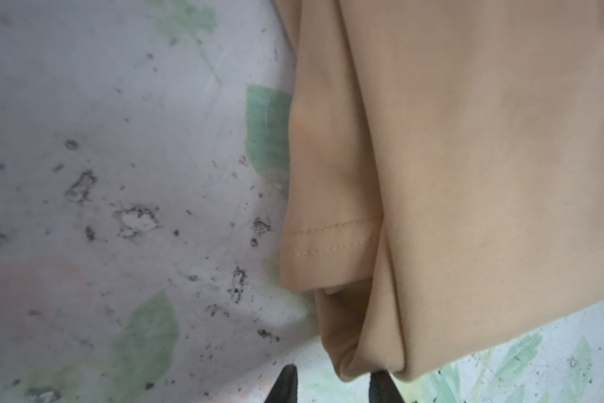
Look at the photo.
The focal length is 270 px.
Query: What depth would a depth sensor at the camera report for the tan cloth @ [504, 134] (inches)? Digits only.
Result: 3.3
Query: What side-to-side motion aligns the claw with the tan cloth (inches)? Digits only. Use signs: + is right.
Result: 2.1
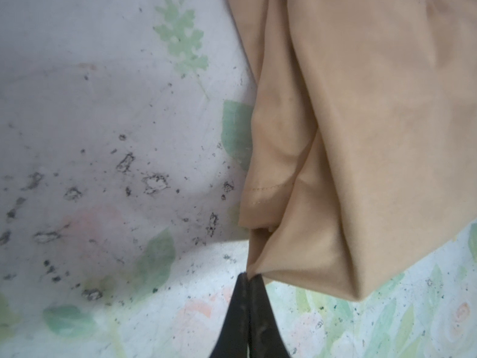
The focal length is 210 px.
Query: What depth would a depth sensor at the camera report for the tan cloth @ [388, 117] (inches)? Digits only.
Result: 4.3
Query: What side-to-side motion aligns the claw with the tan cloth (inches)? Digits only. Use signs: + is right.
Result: 2.9
